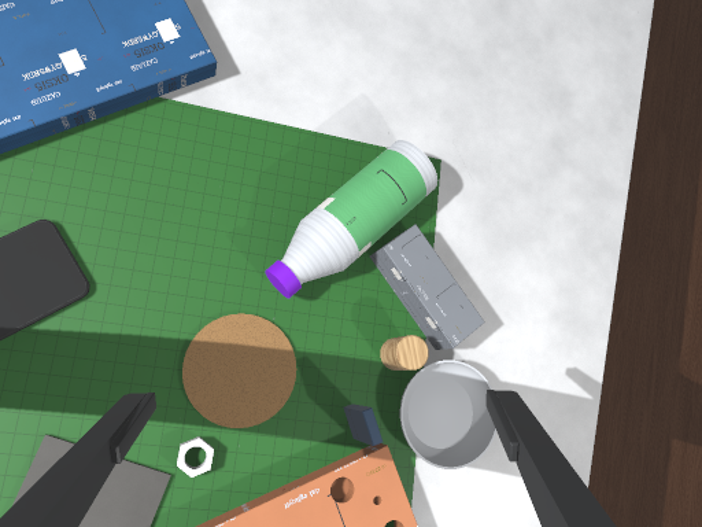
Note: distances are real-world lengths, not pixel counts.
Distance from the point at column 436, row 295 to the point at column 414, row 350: 5.2 centimeters
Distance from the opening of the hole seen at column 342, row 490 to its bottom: 1.6 centimeters
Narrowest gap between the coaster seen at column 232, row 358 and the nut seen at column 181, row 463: 1.4 centimeters
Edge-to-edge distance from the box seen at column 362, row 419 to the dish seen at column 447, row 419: 2.9 centimeters
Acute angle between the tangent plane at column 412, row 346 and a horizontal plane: 0°
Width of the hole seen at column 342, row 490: 2.0 centimeters
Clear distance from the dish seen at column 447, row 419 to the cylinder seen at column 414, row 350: 0.6 centimeters
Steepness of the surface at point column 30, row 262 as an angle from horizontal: 0°
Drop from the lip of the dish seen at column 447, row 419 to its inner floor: 2.1 centimeters
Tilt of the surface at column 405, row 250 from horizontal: 0°
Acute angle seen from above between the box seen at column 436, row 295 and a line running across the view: 53°
